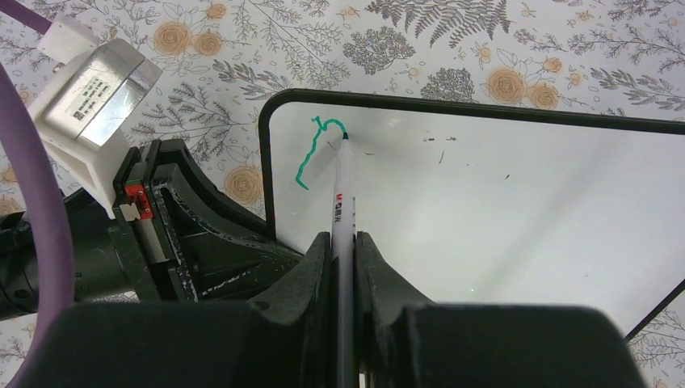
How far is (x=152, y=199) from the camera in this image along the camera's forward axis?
0.558 ft

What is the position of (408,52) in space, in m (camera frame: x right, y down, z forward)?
(0.066, -0.155, 0.370)

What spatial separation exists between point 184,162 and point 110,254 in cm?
6.2

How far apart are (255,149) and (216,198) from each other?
0.141m

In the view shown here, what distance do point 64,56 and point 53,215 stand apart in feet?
0.401

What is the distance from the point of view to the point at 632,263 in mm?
237

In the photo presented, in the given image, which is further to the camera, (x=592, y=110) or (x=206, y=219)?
(x=592, y=110)

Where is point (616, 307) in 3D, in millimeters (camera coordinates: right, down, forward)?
(210, 85, 267)

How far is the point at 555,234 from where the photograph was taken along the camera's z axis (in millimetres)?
225

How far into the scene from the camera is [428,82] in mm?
365

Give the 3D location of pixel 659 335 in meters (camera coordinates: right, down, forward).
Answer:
(0.295, 0.129, 0.326)

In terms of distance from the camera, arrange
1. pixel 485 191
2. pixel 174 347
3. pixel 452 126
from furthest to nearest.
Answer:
pixel 485 191
pixel 452 126
pixel 174 347

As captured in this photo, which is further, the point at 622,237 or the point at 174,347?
the point at 622,237

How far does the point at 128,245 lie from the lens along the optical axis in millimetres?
171

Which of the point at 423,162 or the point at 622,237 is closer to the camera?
the point at 423,162

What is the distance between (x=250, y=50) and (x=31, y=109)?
264 millimetres

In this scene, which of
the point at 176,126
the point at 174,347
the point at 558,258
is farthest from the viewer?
the point at 176,126

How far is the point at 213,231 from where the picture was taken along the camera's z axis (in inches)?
7.58

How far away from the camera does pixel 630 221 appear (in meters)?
0.215

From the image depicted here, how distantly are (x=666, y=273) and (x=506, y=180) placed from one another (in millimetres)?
152

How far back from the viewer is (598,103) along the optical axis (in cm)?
36.1

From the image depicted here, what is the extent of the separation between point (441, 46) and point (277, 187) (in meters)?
0.265

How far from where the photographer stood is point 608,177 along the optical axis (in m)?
0.196
